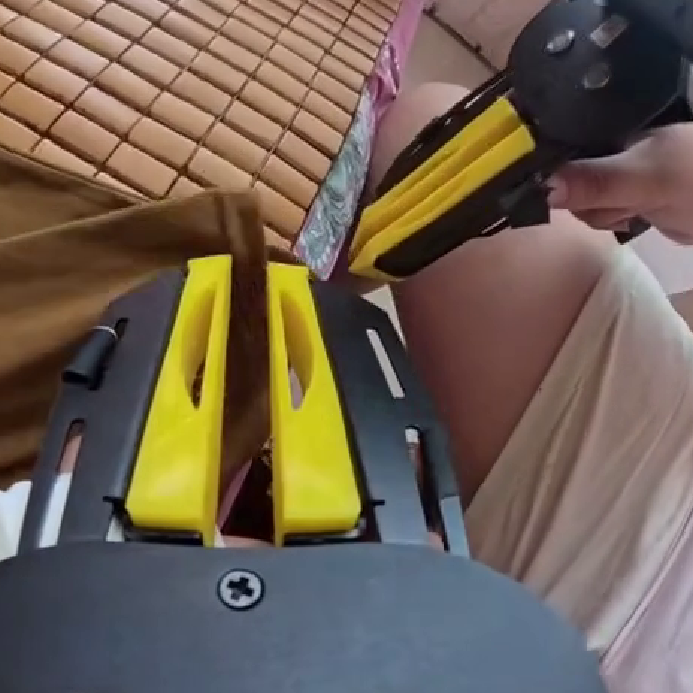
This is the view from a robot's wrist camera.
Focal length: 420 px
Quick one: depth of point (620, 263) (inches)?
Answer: 9.7
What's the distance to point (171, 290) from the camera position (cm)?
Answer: 9.7
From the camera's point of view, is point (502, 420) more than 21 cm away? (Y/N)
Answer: Y
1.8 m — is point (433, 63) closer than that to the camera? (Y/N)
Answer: Y
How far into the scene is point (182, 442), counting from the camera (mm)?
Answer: 71
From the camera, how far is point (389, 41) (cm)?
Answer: 32.9
